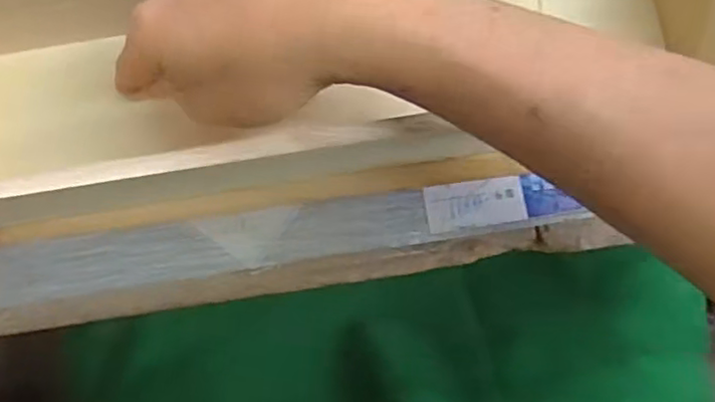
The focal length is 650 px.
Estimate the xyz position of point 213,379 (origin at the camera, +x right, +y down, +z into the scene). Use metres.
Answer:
(-0.102, 0.123, 0.456)

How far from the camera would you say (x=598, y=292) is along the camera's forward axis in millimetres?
482

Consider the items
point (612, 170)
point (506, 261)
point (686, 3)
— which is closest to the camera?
point (612, 170)

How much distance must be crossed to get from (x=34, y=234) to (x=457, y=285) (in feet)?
1.015

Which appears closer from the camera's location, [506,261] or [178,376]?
[178,376]

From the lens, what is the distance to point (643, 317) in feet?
1.516

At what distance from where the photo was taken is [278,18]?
0.202m

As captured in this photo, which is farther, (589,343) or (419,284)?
(419,284)

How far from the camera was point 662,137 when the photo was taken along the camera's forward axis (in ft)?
0.641

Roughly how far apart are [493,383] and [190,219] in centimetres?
24.4

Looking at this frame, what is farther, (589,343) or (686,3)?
(589,343)

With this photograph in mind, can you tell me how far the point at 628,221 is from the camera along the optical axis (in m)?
0.217

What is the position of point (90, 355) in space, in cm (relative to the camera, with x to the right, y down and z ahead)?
(-19.8, 11.4, 46.9)

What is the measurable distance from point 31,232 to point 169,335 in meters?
0.160

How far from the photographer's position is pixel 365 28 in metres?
0.193

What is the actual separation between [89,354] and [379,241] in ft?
0.824

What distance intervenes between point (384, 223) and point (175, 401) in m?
0.197

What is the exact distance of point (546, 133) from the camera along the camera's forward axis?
0.659ft

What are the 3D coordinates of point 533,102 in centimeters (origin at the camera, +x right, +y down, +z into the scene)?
(5.0, -2.9, 19.6)

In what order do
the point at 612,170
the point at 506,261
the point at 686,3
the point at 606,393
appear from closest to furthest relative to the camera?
the point at 612,170 → the point at 686,3 → the point at 606,393 → the point at 506,261

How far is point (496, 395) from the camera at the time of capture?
46.9 cm

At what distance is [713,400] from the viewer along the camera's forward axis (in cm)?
45.3

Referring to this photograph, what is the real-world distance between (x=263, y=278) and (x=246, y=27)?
18.3 centimetres
